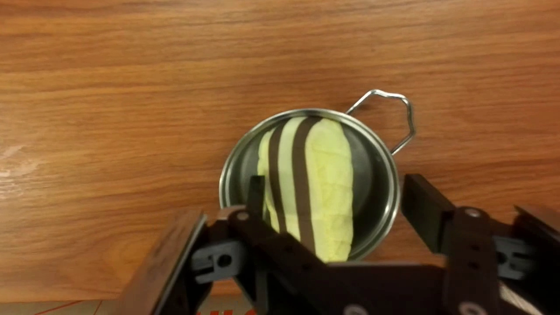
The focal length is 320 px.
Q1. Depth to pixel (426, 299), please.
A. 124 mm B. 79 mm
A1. B. 79 mm

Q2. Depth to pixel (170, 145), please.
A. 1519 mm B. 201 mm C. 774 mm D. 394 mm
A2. B. 201 mm

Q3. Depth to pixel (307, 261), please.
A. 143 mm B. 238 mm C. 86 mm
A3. C. 86 mm

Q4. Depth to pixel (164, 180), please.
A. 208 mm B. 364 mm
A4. A. 208 mm

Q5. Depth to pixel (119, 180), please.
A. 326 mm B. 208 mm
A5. B. 208 mm

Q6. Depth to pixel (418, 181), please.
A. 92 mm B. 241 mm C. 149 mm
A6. C. 149 mm

